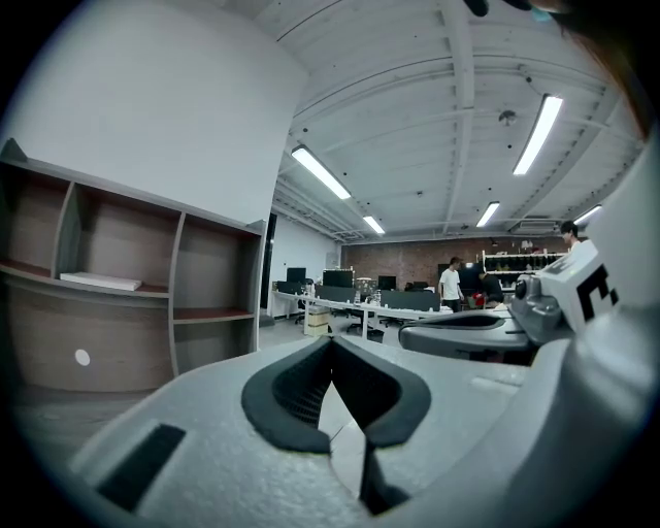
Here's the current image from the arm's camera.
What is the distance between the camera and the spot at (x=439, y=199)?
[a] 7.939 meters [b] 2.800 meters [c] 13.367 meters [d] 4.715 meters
b
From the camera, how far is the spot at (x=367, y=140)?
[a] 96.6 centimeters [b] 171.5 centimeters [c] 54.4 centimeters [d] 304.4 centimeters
b
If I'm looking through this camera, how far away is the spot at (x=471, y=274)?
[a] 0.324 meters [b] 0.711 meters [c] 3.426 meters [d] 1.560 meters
c
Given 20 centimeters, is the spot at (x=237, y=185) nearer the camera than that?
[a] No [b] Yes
a
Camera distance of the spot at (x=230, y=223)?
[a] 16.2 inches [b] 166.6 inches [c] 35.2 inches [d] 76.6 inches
a
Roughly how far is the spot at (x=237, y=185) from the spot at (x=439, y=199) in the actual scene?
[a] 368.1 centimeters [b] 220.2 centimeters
a
